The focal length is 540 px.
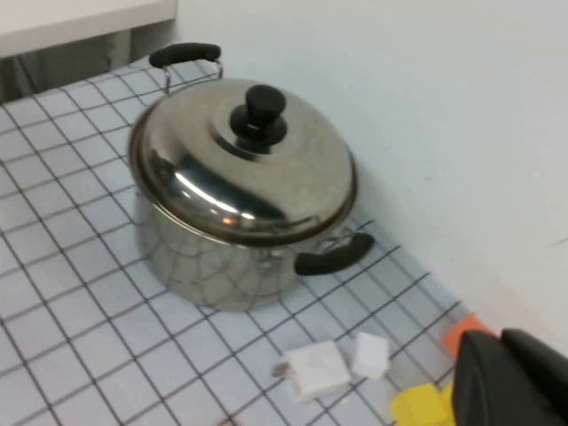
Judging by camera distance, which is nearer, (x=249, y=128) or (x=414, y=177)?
(x=249, y=128)

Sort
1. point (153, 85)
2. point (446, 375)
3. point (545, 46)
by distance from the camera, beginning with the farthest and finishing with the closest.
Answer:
point (153, 85)
point (446, 375)
point (545, 46)

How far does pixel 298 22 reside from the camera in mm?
667

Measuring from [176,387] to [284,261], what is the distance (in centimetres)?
15.4

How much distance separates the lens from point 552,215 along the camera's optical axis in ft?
1.713

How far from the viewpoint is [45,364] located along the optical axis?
1.599 feet

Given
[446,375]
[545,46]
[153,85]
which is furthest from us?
[153,85]

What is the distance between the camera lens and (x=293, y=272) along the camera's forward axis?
0.531 metres

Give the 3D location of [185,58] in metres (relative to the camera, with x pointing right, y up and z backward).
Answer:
(-0.104, 0.178, -0.579)

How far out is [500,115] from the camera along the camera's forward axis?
52.1 centimetres

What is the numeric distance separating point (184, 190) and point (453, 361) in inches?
14.15

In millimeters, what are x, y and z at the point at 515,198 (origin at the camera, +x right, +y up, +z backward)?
(234, 26, -544)

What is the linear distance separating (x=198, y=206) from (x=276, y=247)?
0.077 metres

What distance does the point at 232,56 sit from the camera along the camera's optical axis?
78.6 centimetres

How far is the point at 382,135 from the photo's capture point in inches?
25.12

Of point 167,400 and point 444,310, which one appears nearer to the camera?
point 167,400

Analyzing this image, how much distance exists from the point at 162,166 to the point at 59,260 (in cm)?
17.5

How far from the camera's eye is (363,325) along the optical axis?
1.978 ft

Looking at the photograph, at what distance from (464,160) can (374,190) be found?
135mm

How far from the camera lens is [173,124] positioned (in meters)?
0.494

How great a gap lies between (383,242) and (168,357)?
31.1 cm

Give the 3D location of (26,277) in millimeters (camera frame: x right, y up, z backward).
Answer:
(-254, -52, -538)

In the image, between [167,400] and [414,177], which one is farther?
[414,177]
